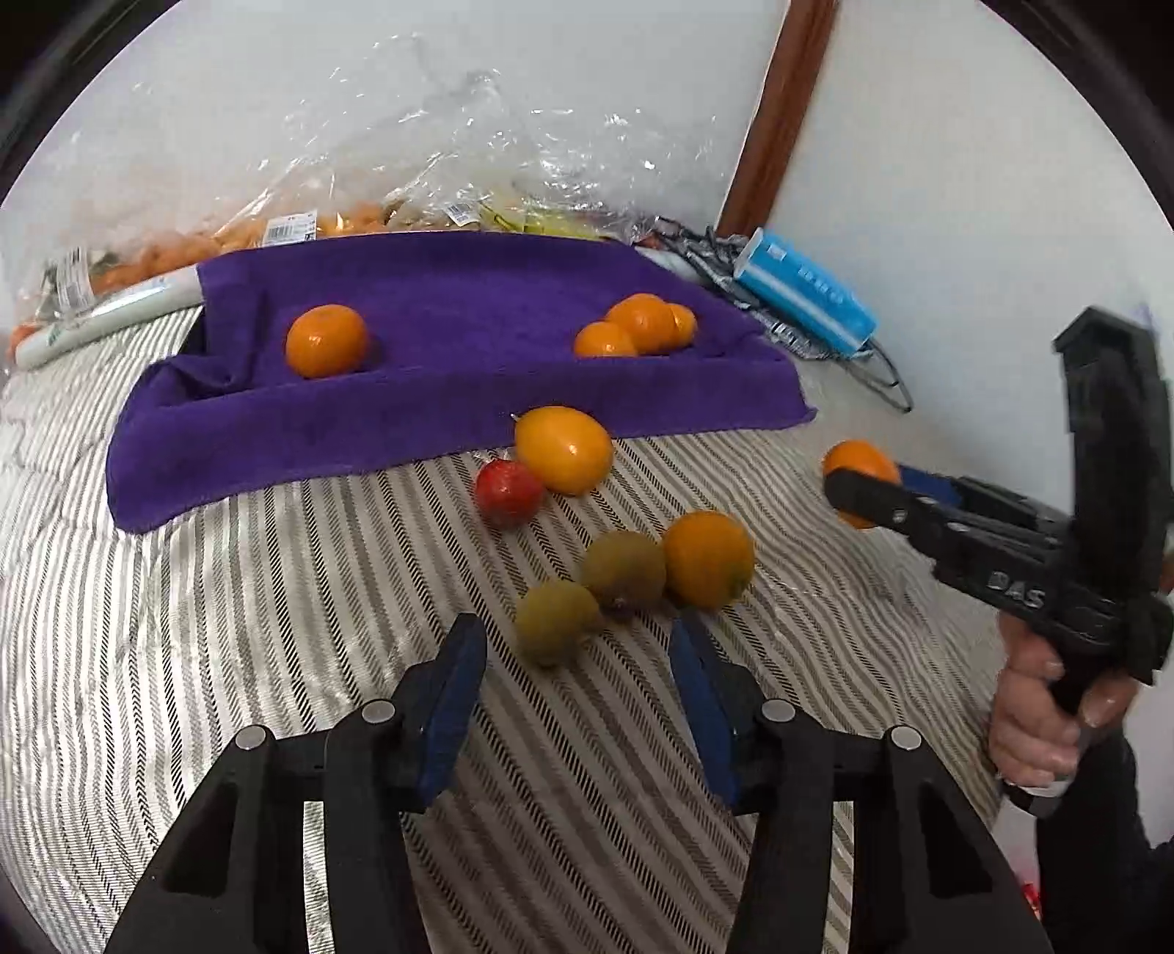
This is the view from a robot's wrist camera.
I'm curious how wide the small red fruit is.
A. 5 mm
B. 50 mm
C. 11 mm
D. 24 mm
D. 24 mm
Depth estimate for the small orange @ (601, 339), please.
A. 421 mm
B. 219 mm
B. 219 mm
Work out whether the small red fruit or the purple towel is the more distant one.
A. the small red fruit
B. the purple towel
B. the purple towel
